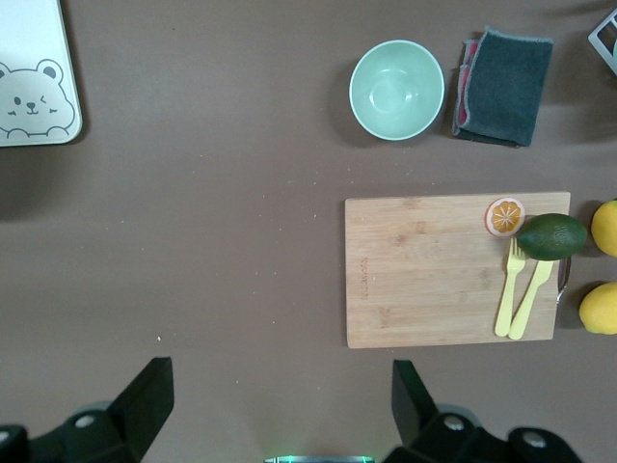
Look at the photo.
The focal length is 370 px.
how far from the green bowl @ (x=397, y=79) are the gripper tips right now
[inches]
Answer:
18
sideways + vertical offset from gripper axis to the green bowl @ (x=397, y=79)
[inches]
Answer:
right by 5, up by 9
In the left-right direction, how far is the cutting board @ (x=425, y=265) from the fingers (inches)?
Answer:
right by 7
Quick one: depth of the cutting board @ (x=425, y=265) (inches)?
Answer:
22
